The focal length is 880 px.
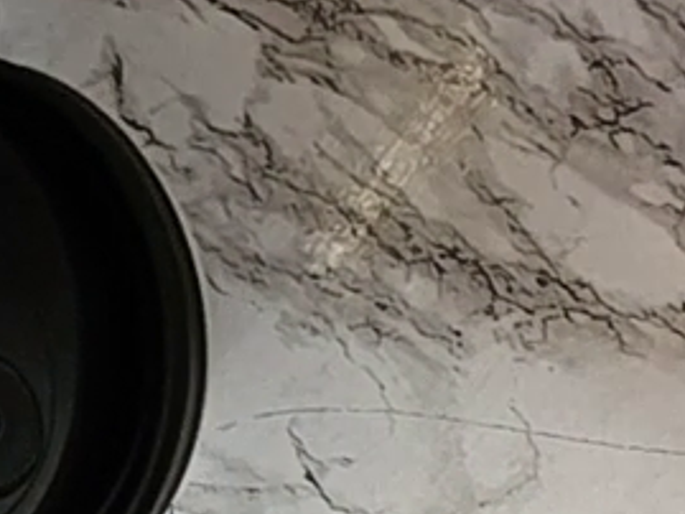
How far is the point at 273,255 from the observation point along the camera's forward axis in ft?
0.761

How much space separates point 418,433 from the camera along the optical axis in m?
0.234

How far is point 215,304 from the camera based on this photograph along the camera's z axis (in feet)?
0.757

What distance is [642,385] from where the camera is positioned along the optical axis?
0.784ft

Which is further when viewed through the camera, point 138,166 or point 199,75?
point 199,75

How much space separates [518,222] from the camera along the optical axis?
23.7 centimetres

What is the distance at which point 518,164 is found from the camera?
0.238 m

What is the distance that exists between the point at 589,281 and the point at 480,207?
0.123 ft

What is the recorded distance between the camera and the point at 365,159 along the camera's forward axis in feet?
0.769

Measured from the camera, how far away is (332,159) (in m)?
0.234

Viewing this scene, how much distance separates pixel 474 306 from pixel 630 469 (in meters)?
0.067

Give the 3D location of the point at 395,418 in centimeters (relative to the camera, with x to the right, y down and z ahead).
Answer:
(1.5, 4.3, 23.4)

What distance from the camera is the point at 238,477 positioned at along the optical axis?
230 mm

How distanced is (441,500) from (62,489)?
0.503 feet

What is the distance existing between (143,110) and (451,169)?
0.085 m

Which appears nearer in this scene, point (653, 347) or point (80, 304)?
point (80, 304)

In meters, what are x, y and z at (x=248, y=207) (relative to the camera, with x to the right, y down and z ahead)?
(-0.025, -0.013, 0.232)

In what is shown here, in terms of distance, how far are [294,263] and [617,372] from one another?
0.096 metres

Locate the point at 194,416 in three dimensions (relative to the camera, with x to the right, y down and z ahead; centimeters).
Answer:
(-1.9, 2.1, 11.3)

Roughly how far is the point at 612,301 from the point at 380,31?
9.9cm

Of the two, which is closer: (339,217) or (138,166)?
(138,166)
